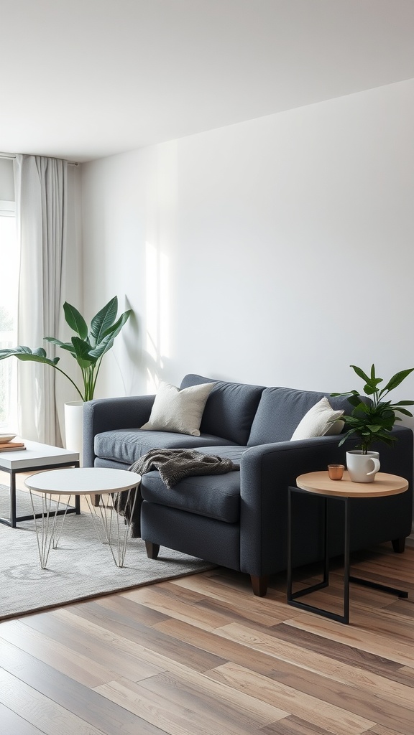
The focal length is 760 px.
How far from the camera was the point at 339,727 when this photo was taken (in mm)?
2309

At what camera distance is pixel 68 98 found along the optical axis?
464 cm

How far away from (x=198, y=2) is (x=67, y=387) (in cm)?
425

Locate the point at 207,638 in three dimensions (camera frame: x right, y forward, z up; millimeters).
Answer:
(1, 2980, -1067)

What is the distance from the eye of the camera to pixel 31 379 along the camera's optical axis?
6664mm

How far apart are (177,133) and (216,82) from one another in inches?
52.8

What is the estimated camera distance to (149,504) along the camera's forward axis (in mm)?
3912

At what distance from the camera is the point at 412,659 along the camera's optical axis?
2.79 m

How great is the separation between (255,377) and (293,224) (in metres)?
1.07

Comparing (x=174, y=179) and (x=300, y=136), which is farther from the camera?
(x=174, y=179)

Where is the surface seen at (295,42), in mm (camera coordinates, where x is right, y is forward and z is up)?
(427, 3646, 1564)

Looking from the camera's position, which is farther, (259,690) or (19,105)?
(19,105)

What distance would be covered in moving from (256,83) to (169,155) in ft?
5.41

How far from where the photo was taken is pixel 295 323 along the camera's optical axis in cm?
494

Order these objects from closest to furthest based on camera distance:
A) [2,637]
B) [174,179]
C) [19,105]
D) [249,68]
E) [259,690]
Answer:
[259,690], [2,637], [249,68], [19,105], [174,179]

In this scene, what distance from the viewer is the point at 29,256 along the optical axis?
21.6 feet

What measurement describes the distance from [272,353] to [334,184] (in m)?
1.17

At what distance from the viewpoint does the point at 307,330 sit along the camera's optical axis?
15.9ft

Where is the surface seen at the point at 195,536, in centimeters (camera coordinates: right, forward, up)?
(-6, 368, -82)

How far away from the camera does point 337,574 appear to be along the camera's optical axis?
3795mm

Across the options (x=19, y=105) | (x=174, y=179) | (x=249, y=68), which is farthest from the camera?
(x=174, y=179)

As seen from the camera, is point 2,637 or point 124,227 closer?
point 2,637

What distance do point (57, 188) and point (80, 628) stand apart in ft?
14.8
